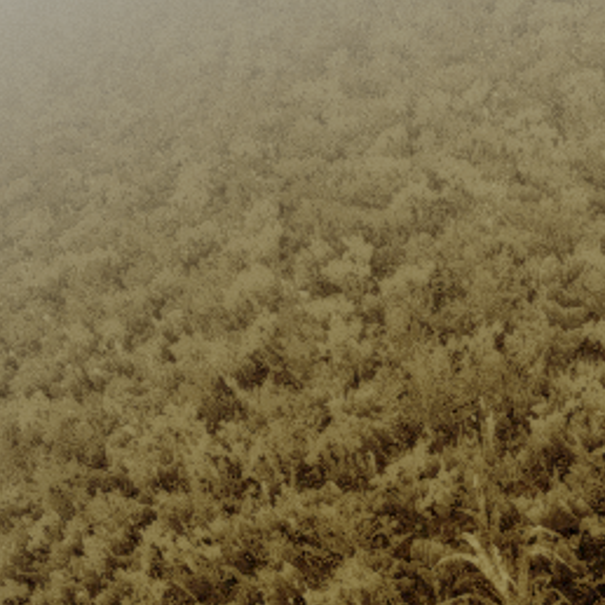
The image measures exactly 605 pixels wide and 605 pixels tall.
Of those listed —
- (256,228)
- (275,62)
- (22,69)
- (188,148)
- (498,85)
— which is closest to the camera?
(256,228)

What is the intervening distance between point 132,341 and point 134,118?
795 cm

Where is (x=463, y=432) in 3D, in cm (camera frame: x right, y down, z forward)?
(137, 114, 647)

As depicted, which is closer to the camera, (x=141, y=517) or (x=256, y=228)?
(x=141, y=517)

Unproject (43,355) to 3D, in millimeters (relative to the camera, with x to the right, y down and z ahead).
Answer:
(-3303, 686, 9359)

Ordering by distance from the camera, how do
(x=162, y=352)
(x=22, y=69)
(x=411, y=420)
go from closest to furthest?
1. (x=411, y=420)
2. (x=162, y=352)
3. (x=22, y=69)

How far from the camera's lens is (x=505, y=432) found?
6312 mm

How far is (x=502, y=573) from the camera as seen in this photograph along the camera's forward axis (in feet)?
13.7

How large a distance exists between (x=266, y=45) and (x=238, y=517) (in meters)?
14.0

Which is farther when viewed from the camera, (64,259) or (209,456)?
(64,259)

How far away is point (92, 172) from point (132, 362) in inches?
290

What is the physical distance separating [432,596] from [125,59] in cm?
1979

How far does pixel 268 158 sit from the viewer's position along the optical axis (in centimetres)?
1246

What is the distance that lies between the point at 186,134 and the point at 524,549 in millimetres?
11235

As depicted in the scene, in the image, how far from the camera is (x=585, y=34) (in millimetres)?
10789

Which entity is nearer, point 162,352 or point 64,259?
point 162,352

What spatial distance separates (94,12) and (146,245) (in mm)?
20399

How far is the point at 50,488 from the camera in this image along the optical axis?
24.0 feet

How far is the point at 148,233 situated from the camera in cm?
1136

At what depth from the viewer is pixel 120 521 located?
6.68m

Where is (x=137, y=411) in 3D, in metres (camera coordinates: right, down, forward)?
(-1.73, 1.14, 7.64)

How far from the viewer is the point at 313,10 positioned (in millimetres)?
18254

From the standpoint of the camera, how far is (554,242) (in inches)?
307
